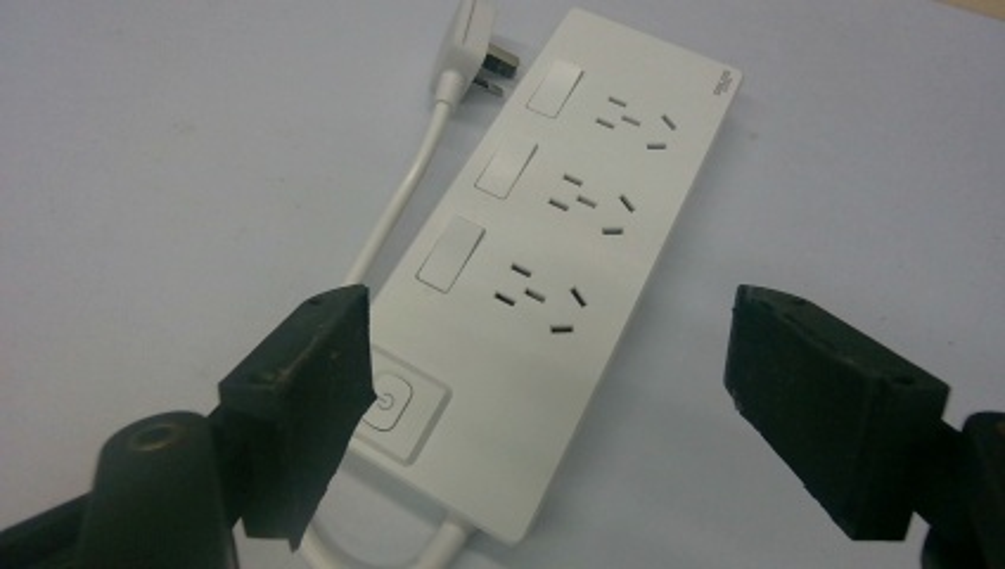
width check, the power strip seen at (x=503, y=307) vs 6 cm: is it wider
(Y/N)
Y
i need the depth for the white plug seen at (x=470, y=53)
(in cm) Digits only.
22.0
Give me the depth of the power strip seen at (x=503, y=307). (in cm) Digits only.
18.7
How far is the white plug seen at (x=470, y=53) from the power strip seen at (x=503, y=307), in cm? Digits only.
11.3
